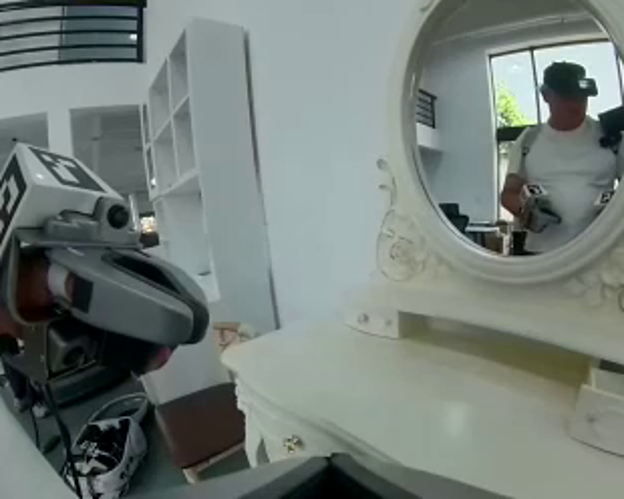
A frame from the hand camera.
Operator: Can you tell how much farther the camera is from the point at (119, 383) than from the point at (304, 121), in cm? Number only.
Robot: 95.2
Operator: Can you tell how much farther the camera is from the point at (212, 258) than from the point at (325, 230), in cm? Number only.
Robot: 17.2
Operator: Can you tell how much farther the camera is from the point at (89, 129) than from the point at (238, 439), in cm? Number only.
Robot: 180.7
Operator: depth from camera for the point at (596, 202)
I need it in cm. Number only.
Robot: 40.9
Operator: how far away is the point at (89, 129) from the point at (212, 258)
I need it in cm. Number only.
Robot: 262.1
